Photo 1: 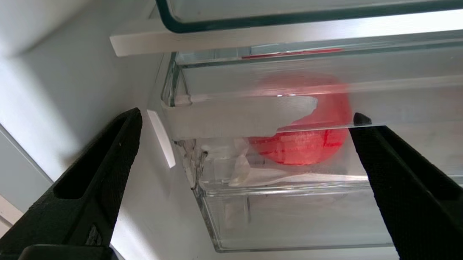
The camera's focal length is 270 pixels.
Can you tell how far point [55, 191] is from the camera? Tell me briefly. Point [55, 191] sits 7.7 centimetres from the camera.
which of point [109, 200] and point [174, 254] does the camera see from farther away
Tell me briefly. For point [109, 200] versus point [174, 254], the deeper object is point [174, 254].
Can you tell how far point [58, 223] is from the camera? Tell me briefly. From the lens, point [58, 223] is about 6.8 centimetres away.
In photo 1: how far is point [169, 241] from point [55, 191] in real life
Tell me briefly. Point [55, 191] and point [169, 241] sit about 9.2 centimetres from each other.
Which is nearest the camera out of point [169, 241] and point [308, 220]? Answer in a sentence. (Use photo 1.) Between point [308, 220] and point [169, 241], the nearer to the camera turns out to be point [169, 241].
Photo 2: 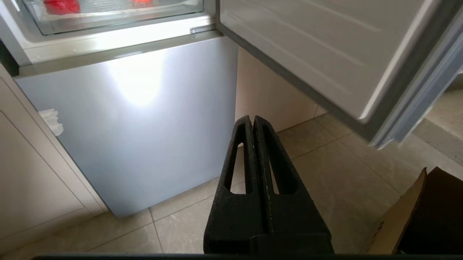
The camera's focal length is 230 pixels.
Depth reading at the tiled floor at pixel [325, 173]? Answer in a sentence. The distance between the lens and the tiled floor at pixel [325, 173] is 128.4 centimetres.
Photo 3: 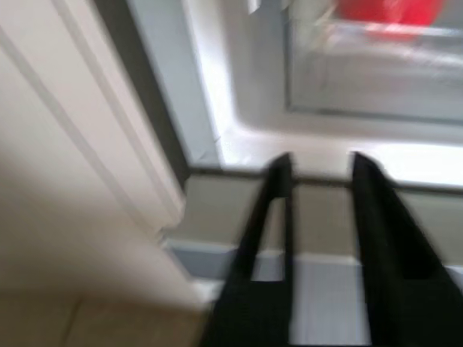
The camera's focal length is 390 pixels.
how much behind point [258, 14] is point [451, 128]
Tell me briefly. Relative to point [258, 14], point [451, 128] is further back by 4.0 centimetres.
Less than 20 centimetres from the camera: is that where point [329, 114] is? no
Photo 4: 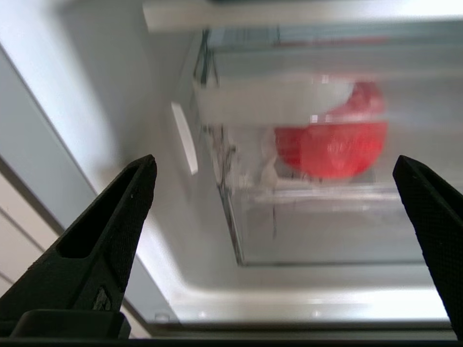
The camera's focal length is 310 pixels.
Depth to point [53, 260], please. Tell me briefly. The camera sees point [53, 260] at a depth of 7.7 centimetres.
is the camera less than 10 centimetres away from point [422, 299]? no
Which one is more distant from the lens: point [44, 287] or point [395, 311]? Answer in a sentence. Of point [44, 287] and point [395, 311], the camera is farther from point [395, 311].
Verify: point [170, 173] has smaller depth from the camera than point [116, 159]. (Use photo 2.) no
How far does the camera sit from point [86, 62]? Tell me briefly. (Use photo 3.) By my estimate, point [86, 62] is 27.2 centimetres from the camera.
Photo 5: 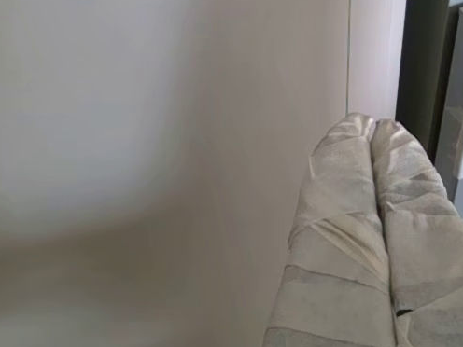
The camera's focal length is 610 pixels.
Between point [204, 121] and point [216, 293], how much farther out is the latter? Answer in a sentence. Measured from the camera, point [216, 293] sits behind point [204, 121] by 18.8 centimetres.
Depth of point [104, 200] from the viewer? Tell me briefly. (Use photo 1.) Point [104, 200] lies at roughly 8.4 centimetres from the camera.
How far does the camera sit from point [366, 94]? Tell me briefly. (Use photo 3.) The photo places point [366, 94] at a depth of 26.5 centimetres.
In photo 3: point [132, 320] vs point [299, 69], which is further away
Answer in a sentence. Of point [132, 320] and point [299, 69], the camera is farther from point [132, 320].
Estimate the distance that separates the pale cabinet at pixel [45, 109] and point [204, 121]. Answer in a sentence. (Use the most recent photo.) The distance of the pale cabinet at pixel [45, 109] from point [204, 121] is about 14.2 centimetres.
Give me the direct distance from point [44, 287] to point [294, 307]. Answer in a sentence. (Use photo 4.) Point [294, 307] lies at a distance from point [44, 287] of about 17.3 centimetres.
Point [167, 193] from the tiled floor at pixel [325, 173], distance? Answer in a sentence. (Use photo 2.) Measured in 3D, the distance from point [167, 193] to the tiled floor at pixel [325, 173] is 82.9 centimetres.
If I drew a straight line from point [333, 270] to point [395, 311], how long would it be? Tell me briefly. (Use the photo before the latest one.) As the crow flies, point [333, 270] to point [395, 311] is 4.7 centimetres.
